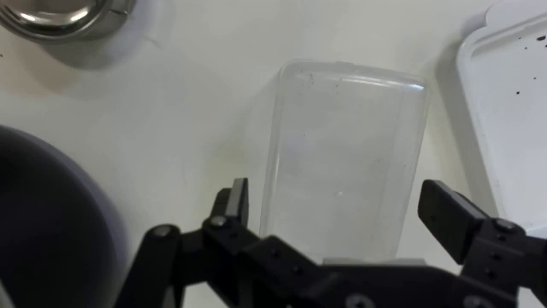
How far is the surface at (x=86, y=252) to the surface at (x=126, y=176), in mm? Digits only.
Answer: 64
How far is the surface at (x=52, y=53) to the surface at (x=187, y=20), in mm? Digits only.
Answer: 111
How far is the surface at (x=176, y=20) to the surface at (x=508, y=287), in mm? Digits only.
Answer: 239
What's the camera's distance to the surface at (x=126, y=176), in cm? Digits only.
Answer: 26.1
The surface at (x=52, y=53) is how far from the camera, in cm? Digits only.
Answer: 24.3
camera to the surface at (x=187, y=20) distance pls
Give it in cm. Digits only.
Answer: 22.9
